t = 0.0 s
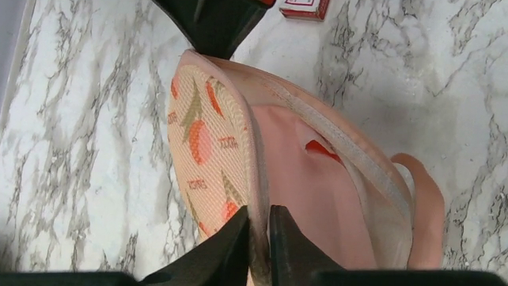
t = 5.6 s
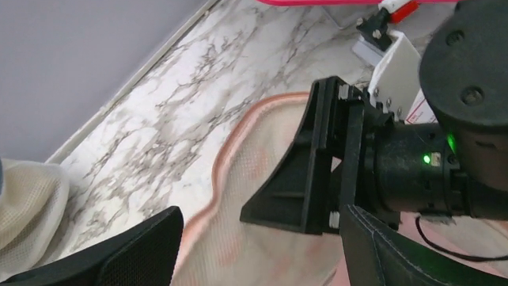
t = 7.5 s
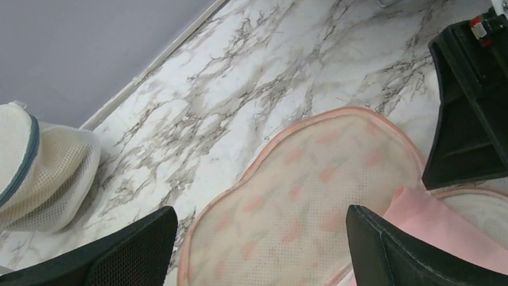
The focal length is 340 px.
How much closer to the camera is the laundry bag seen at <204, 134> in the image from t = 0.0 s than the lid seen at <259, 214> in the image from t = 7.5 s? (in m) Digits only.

0.230

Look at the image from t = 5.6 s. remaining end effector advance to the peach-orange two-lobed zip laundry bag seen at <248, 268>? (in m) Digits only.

0.079

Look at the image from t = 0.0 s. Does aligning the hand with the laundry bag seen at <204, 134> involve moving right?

no

